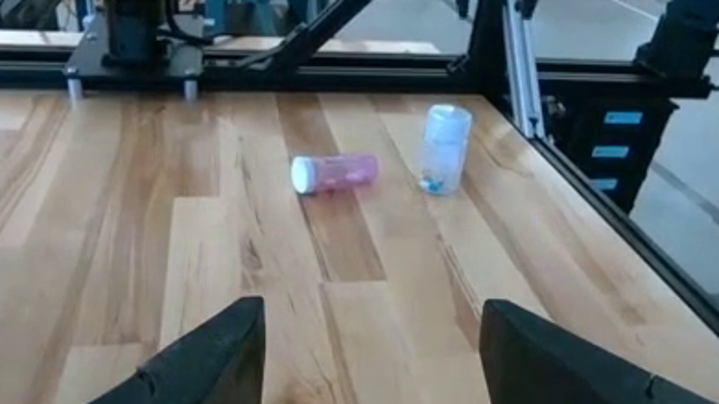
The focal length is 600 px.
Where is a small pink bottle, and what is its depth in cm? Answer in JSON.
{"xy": [340, 172], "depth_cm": 44.6}
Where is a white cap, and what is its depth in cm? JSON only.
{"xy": [303, 165], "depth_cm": 43.3}
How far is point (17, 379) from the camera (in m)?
0.279
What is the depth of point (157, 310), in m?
0.326
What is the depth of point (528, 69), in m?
0.576
